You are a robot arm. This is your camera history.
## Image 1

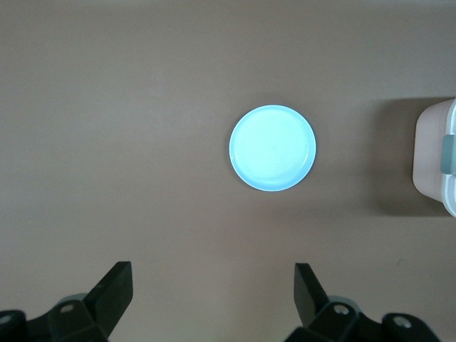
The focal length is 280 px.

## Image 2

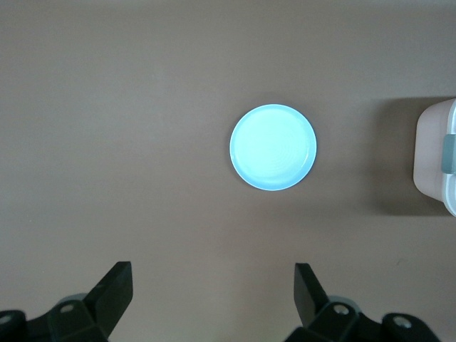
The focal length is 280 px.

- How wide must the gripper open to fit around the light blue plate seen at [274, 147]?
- 19 centimeters
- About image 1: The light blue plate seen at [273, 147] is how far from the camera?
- 61 centimeters
